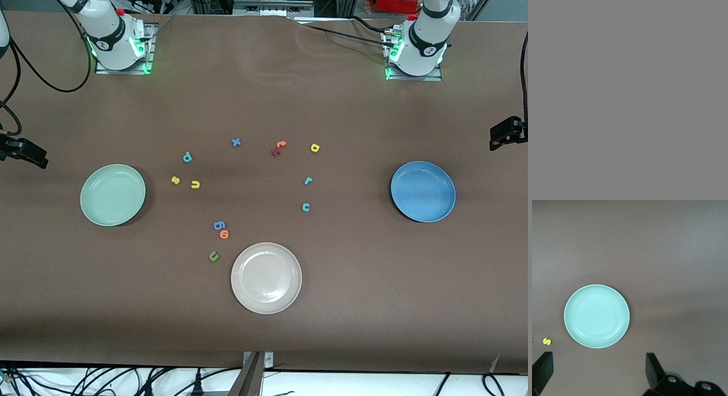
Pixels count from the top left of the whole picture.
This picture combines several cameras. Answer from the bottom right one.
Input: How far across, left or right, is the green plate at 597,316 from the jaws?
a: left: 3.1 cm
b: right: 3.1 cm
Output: a
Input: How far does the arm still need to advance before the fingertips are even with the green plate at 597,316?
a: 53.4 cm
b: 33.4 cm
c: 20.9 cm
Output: b
